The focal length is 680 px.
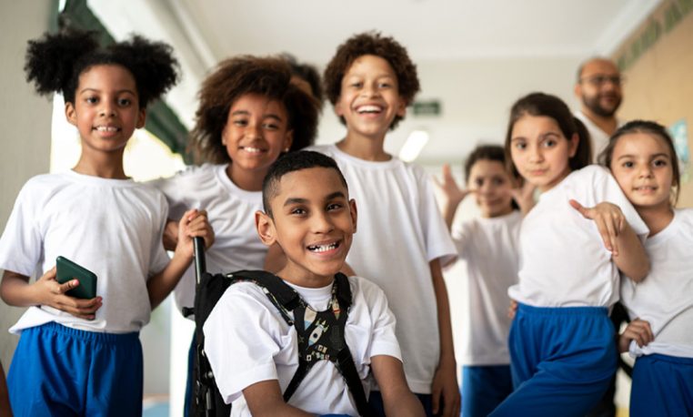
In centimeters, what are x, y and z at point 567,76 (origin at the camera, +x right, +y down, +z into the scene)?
(209, -125, 643)

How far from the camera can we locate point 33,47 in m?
2.26

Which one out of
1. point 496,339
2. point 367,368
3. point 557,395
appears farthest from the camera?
point 496,339

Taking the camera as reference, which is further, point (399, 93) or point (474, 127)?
point (474, 127)

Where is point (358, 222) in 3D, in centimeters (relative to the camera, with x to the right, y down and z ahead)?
(4, 4, 214)

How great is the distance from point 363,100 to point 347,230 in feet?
2.26

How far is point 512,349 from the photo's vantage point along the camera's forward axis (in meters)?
2.36

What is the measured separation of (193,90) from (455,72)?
99.0 inches

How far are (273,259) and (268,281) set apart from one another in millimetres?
489

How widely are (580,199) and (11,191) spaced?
1929 millimetres

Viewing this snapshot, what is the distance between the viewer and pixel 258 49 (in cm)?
629

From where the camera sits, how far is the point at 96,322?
1.92 meters

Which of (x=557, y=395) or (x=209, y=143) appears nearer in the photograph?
(x=557, y=395)

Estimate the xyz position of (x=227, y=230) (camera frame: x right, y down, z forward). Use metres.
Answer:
(-0.39, 0.07, 2.21)

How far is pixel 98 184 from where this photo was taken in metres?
2.05

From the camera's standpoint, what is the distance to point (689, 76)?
13.7 ft

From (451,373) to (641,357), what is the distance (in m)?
0.61

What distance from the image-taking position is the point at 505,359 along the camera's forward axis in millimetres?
3094

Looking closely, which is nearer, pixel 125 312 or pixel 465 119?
pixel 125 312

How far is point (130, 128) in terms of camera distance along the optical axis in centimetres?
216

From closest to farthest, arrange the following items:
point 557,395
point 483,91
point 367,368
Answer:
point 367,368
point 557,395
point 483,91

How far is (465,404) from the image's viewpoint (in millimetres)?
3174

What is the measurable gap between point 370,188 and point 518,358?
77 cm
